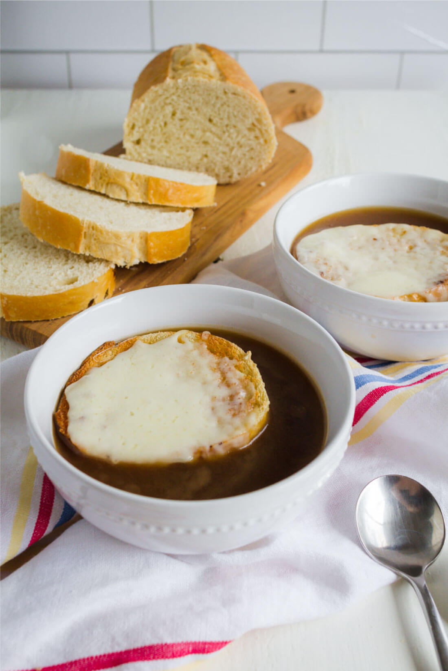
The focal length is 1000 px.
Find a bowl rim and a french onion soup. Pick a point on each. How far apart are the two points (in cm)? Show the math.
Bowl rim: at (187, 503), depth ≈ 41.1 cm
French onion soup: at (189, 415), depth ≈ 47.4 cm
Offset in the image plane ≈ 3.1 cm
Depth offset = 47.4 - 41.1 = 6.3 cm
Total distance = sqrt(offset in the image plane^2 + depth offset^2) = sqrt(3.1^2 + 6.3^2) = 7.0 cm
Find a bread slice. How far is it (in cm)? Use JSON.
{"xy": [161, 406], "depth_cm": 47.6}
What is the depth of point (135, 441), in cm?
46.2
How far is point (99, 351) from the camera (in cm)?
51.6
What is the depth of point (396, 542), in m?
0.476
